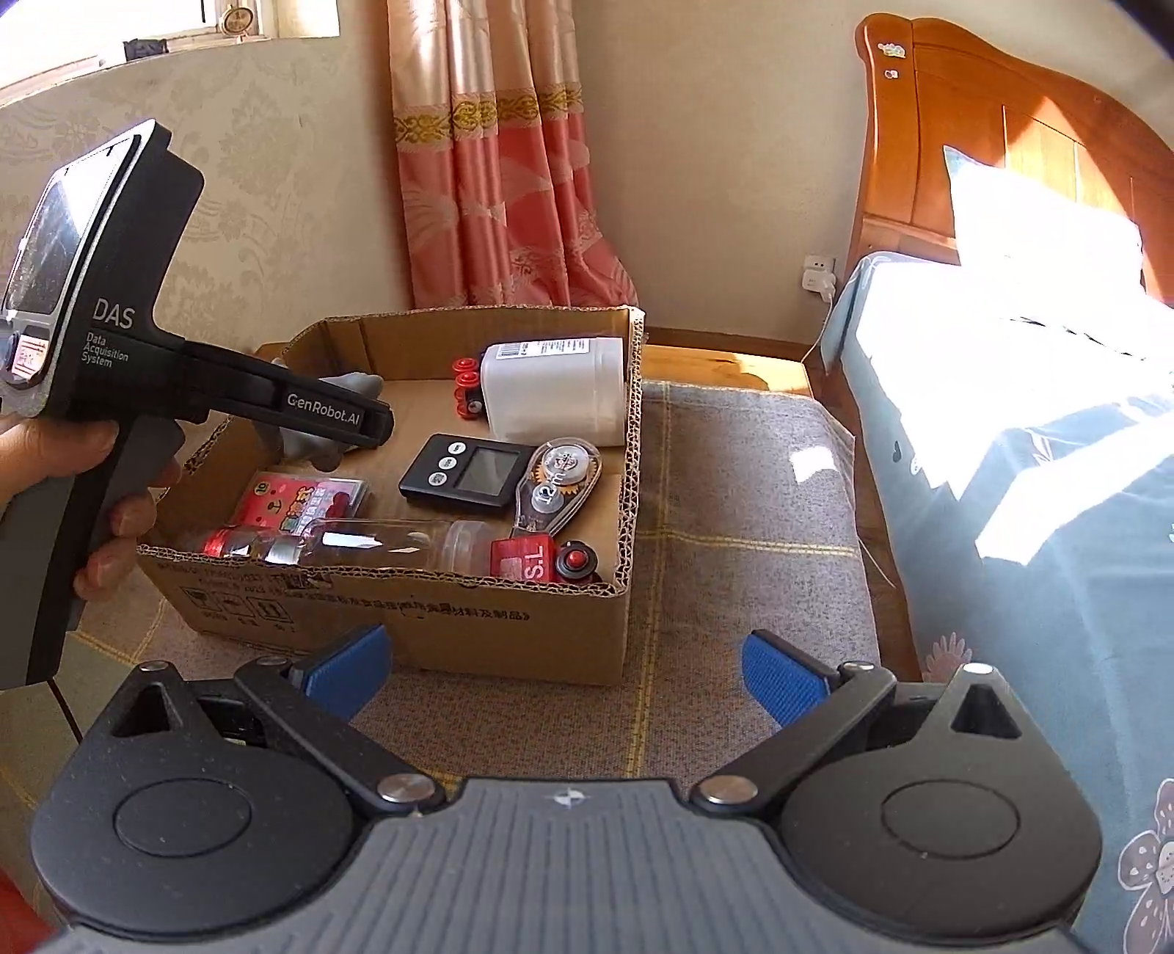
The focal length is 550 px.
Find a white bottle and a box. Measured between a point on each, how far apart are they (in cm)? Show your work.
White bottle: at (564, 385), depth ≈ 31.2 cm
Box: at (454, 624), depth ≈ 21.3 cm
Offset in the image plane ≈ 12.4 cm
Depth offset = 31.2 - 21.3 = 9.9 cm
Distance = √(offset in the image plane² + depth offset²) = √(12.4² + 9.9²) = 15.9 cm
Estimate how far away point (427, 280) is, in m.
0.890
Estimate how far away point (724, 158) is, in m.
1.122
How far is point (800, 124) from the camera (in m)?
1.011
